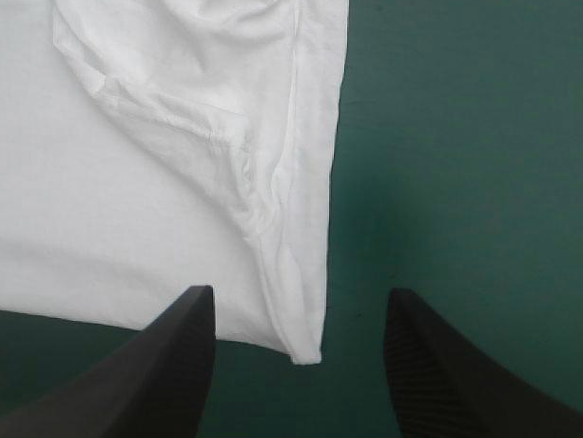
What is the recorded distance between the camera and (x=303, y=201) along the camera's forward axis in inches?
10.96

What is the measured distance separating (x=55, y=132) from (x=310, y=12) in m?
0.175

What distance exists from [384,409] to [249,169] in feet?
0.535

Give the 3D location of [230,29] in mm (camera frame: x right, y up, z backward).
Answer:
(-36, 113, -277)

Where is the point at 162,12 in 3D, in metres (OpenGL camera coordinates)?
(-0.078, 0.124, -0.281)

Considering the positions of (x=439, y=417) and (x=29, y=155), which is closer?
(x=439, y=417)

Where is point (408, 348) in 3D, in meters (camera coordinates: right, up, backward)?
(0.025, -0.027, -0.102)

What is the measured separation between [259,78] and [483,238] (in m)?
0.159

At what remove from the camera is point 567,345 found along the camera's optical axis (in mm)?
265

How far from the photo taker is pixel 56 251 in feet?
1.006

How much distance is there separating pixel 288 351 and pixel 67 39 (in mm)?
237

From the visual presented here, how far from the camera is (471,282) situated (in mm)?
270

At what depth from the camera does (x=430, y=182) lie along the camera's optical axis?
268 millimetres

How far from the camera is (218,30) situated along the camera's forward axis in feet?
0.910

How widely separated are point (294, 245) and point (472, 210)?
10.4cm

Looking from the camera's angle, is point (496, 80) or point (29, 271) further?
point (29, 271)

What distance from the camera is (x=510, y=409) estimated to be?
7.0cm

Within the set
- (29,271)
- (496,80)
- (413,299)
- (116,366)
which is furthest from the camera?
(29,271)

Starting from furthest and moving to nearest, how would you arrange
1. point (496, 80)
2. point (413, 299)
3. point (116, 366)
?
point (496, 80) → point (413, 299) → point (116, 366)

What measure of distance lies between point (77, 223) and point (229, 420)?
0.157 metres

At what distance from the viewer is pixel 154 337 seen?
0.092 m

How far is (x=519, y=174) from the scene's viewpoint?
261mm

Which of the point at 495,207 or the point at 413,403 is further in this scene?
the point at 495,207
